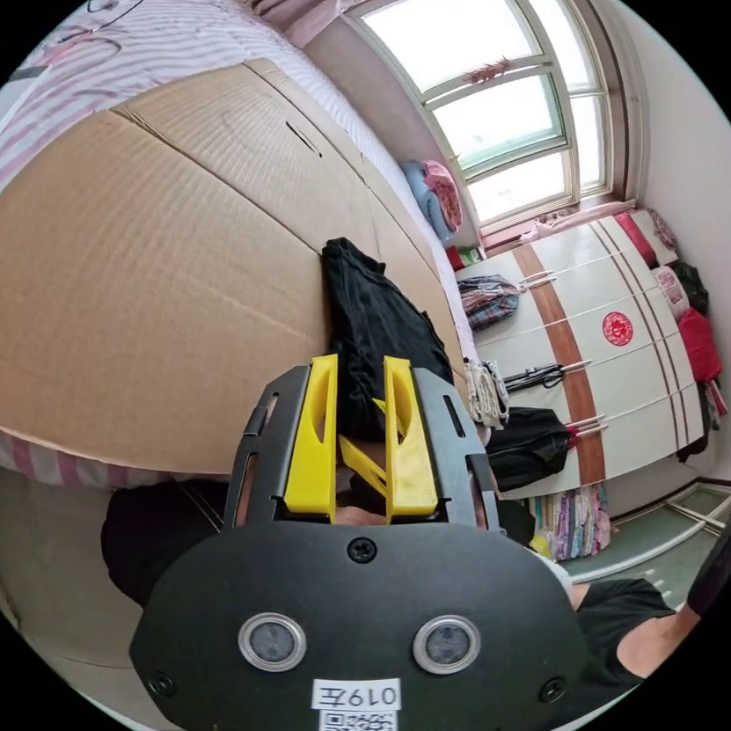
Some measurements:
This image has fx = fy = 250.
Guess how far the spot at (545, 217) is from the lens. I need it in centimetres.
From the viewpoint of this photo, the spot at (545, 217) is 440 centimeters away.
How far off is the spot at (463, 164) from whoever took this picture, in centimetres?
The spot at (463, 164) has a depth from the camera of 399 centimeters.
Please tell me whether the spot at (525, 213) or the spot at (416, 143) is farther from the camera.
Of the spot at (525, 213) and the spot at (416, 143), the more remote from the camera is the spot at (525, 213).
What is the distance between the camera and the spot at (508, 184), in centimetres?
In camera coordinates, the spot at (508, 184) has a depth of 422 centimeters.
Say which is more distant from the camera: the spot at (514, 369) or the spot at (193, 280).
Of the pair the spot at (514, 369) and the spot at (193, 280), the one farther out is the spot at (514, 369).
